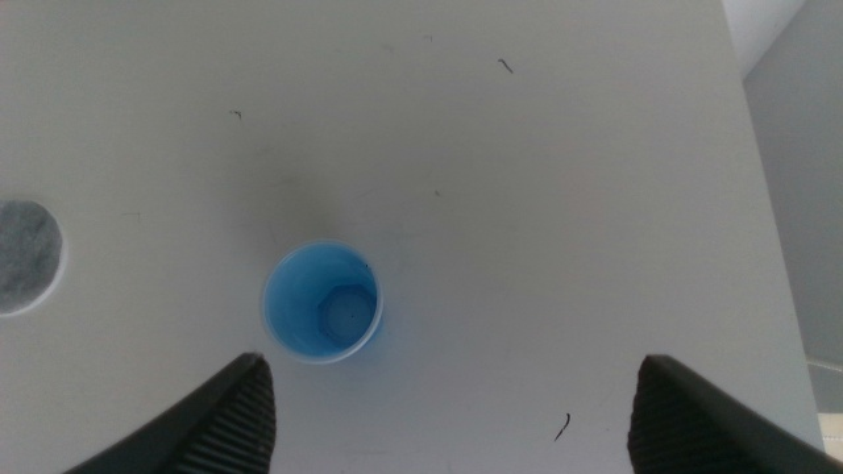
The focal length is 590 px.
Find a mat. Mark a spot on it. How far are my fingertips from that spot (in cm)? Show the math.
Where the fingertips would meet: pixel (454, 394), depth ≈ 11.9 cm
Mat: pixel (24, 254), depth ≈ 43.5 cm
Forward = object depth - fingertip depth = 43.5 - 11.9 = 31.6 cm
Right of the fingertips ≈ -29.5 cm
Down from the fingertips ≈ -1.8 cm
Distance = sqrt(forward^2 + right^2 + down^2) = sqrt(31.6^2 + (-29.5)^2 + (-1.8)^2) = 43.3 cm
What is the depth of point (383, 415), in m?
0.405
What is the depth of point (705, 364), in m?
0.392
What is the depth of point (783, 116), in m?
0.666
